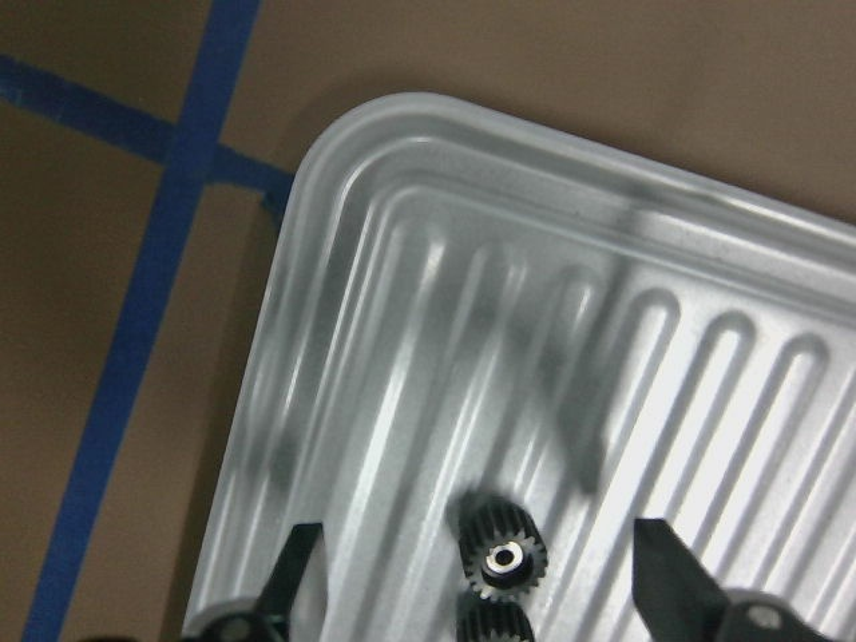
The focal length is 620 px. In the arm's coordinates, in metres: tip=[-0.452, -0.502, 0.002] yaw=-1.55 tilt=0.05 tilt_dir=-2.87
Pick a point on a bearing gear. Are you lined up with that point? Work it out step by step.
Bearing gear: pixel (502, 551)
Spot straight below the gripper: (476, 544)
Error right in the image ≈ 0.007 m
Error up in the image ≈ -0.002 m
Image right, in the arm's axes = (cos(yaw), sin(yaw)) = (cos(-1.55), sin(-1.55)) = (0.021, -1.000)
Image up, in the arm's axes = (-sin(yaw), cos(yaw)) = (1.000, 0.021)
Move = error right · image right + error up · image up = 0.007 · (0.021, -1.000) + (-0.002) · (1.000, 0.021) = (-0.002, -0.007) m
New position = tip + move = (-0.452, -0.502) + (-0.002, -0.007) = (-0.454, -0.509) m
Length of the move = √((-0.002)² + (-0.007)²) = 0.007 m
Lined up (within 0.02 m)? 0.007 < 0.02, so yes
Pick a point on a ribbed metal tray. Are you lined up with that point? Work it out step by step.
Ribbed metal tray: pixel (335, 147)
Spot straight below the gripper: (476, 544)
Error right in the image ≈ -0.030 m
Error up in the image ≈ 0.099 m
Image right, in the arm's axes = (cos(yaw), sin(yaw)) = (cos(-1.55), sin(-1.55)) = (0.021, -1.000)
Image up, in the arm's axes = (-sin(yaw), cos(yaw)) = (1.000, 0.021)
Move = error right · image right + error up · image up = -0.030 · (0.021, -1.000) + 0.099 · (1.000, 0.021) = (0.098, 0.032) m
New position = tip + move = (-0.452, -0.502) + (0.098, 0.032) = (-0.354, -0.470) m
Length of the move = √(0.098² + 0.032²) = 0.103 m
Lined up (within 0.02 m)? 0.103 ≥ 0.02, so no
